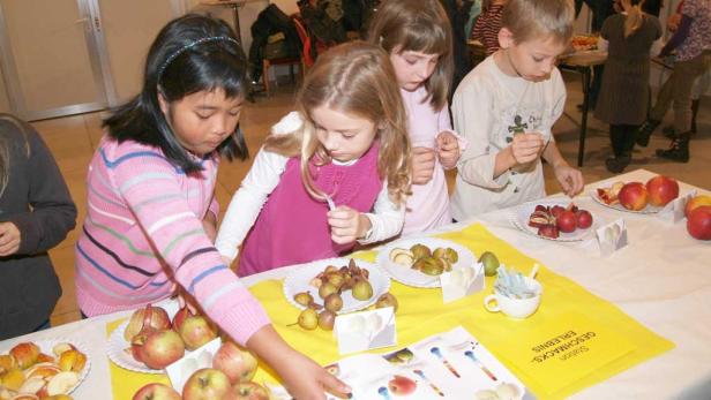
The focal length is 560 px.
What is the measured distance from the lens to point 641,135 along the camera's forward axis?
5184 mm

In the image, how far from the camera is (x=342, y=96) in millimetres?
1415

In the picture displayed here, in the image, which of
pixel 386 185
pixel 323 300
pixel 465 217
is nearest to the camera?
pixel 323 300

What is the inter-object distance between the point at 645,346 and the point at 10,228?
1.60 meters

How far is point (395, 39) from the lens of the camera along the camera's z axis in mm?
1715

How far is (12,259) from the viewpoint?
1.62m

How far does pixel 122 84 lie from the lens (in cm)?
705

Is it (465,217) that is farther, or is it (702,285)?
(465,217)

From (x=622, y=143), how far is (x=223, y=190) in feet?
11.0

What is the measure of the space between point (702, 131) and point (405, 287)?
5257 millimetres

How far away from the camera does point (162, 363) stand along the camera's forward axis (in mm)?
1183

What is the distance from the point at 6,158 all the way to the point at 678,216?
2.02 meters

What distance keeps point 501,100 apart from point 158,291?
4.35 feet

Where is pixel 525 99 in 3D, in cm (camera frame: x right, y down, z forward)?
(63, -37, 206)

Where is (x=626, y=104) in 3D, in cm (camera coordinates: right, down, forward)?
(221, -78, 454)

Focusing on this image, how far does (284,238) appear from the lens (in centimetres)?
175

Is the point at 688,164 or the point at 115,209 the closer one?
the point at 115,209

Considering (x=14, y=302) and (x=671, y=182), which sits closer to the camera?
(x=14, y=302)

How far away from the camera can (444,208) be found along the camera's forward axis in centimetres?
203

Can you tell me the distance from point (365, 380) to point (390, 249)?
57cm

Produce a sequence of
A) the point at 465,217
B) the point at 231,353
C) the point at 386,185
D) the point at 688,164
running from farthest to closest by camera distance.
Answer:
the point at 688,164 → the point at 465,217 → the point at 386,185 → the point at 231,353

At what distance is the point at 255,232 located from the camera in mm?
1837

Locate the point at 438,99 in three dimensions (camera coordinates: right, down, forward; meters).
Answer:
(0.29, -0.35, 1.93)
